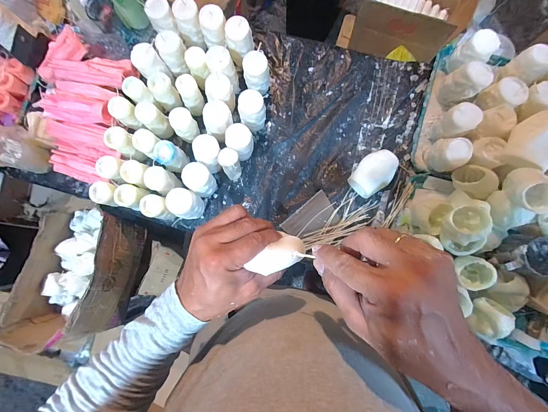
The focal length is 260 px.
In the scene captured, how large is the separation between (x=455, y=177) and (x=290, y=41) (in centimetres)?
55.6

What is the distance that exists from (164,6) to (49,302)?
0.905m

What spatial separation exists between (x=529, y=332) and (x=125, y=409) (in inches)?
31.88

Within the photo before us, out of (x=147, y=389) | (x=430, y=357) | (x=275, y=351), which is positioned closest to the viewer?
(x=430, y=357)

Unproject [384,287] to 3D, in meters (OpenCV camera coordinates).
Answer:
(0.077, 0.057, 0.181)

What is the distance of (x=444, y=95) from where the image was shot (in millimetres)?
630

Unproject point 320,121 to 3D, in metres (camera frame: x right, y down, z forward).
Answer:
(0.123, -0.223, 0.683)

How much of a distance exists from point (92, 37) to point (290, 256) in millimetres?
787

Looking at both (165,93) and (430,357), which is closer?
(430,357)

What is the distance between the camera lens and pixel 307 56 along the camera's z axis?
27.51 inches

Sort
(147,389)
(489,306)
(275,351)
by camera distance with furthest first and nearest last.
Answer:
(489,306) > (147,389) > (275,351)

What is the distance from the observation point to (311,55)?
27.58 inches

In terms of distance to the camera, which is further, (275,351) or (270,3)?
(270,3)

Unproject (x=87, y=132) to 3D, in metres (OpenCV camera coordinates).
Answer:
(-0.451, -0.177, 0.623)

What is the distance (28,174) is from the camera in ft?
2.303

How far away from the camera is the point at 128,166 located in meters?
0.582

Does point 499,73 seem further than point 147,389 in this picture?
Yes

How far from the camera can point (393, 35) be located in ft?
3.192

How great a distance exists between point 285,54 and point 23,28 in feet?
2.215

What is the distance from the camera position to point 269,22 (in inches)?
58.39

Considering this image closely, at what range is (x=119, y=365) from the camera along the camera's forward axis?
0.879ft

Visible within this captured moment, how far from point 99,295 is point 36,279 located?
22.9 centimetres

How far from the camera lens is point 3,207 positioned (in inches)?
42.26
